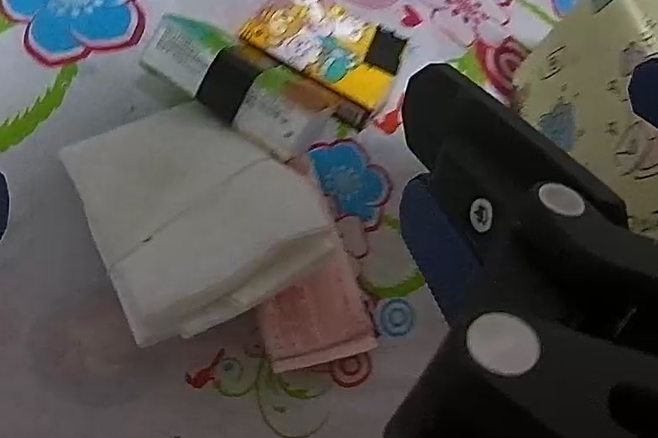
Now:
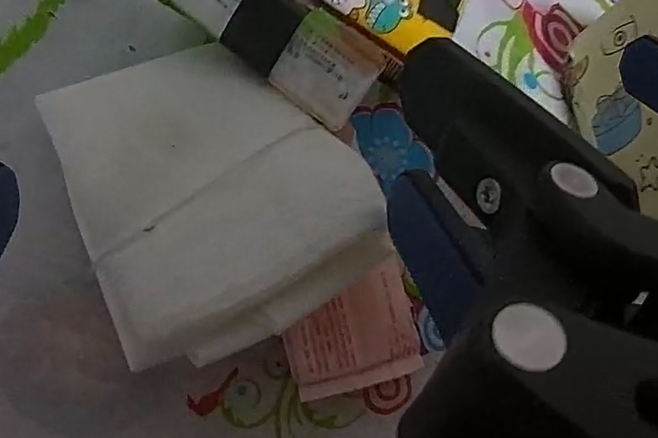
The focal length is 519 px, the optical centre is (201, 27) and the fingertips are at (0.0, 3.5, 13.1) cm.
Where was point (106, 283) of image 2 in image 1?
[118, 283]
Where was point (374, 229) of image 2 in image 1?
[316, 232]
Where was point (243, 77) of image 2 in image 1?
[215, 125]
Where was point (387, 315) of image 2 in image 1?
[341, 304]
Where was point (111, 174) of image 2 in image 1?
[118, 202]
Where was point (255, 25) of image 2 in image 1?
[220, 86]
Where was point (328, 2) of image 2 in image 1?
[285, 61]
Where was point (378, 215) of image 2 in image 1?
[317, 221]
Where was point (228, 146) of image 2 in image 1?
[203, 176]
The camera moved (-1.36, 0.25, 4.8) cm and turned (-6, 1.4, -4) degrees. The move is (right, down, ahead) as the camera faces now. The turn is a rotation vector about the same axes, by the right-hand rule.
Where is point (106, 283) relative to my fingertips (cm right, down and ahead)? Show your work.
Same point in image 1: (118, 283)
Lens distortion: too large to triangulate
Estimated depth ≈ 11.1 cm
Right of the camera ≈ -2.3 cm
Down from the camera ≈ 6.1 cm
Offset = (right, down, depth) - fingertips = (-2.3, 6.1, 11.1) - (0.0, 3.5, 13.1) = (-2.3, 2.6, -2.0) cm
Between the fingers? no
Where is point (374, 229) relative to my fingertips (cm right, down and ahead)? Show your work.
Same point in image 1: (316, 232)
Lens distortion: too large to triangulate
Estimated depth ≈ 11.4 cm
Right of the camera ≈ 4.2 cm
Down from the camera ≈ 4.9 cm
Offset = (right, down, depth) - fingertips = (4.2, 4.9, 11.4) - (0.0, 3.5, 13.1) = (4.2, 1.4, -1.7) cm
Between the fingers? maybe
